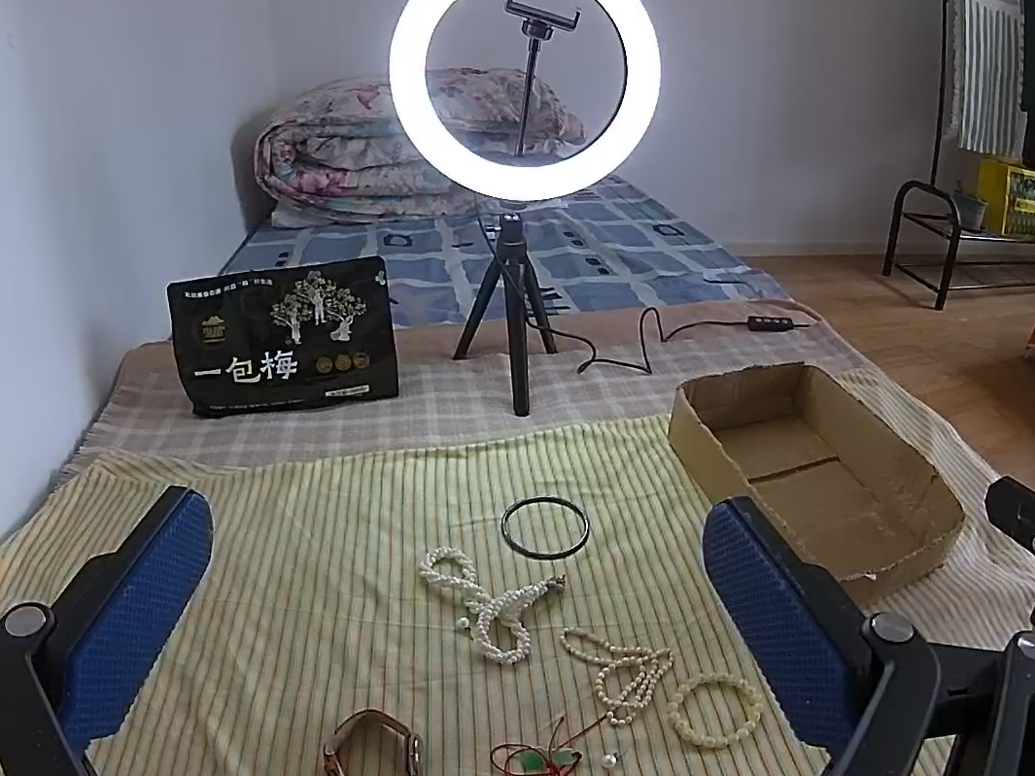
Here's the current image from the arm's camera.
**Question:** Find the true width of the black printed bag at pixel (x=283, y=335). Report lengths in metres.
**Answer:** 0.149

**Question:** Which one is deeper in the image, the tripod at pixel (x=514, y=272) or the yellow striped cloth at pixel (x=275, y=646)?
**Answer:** tripod

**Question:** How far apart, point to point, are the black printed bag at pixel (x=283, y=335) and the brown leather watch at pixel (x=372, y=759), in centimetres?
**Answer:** 42.6

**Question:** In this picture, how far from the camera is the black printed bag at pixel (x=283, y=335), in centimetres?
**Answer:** 60.6

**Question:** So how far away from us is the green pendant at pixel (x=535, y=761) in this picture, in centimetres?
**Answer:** 27.5

